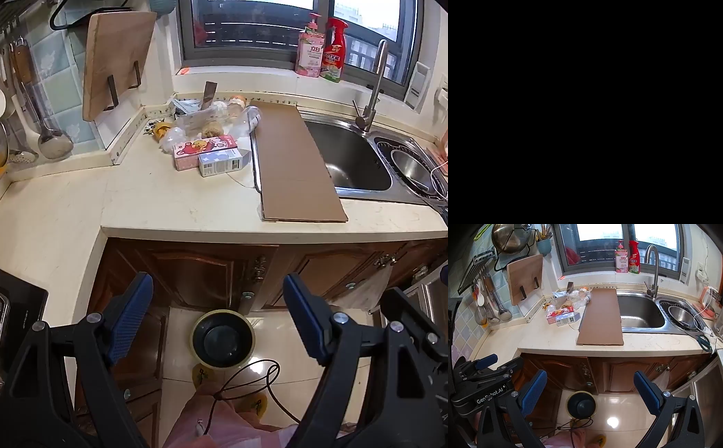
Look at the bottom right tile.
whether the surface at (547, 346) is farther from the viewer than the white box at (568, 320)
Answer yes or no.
no
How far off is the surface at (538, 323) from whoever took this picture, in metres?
Close to 0.574 metres.
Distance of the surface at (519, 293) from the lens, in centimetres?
Roughly 47.1 centimetres.
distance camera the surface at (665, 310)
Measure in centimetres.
It's about 50.9 centimetres away.
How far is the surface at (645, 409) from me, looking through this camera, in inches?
29.9 inches, roughly.
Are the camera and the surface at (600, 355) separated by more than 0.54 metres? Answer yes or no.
no
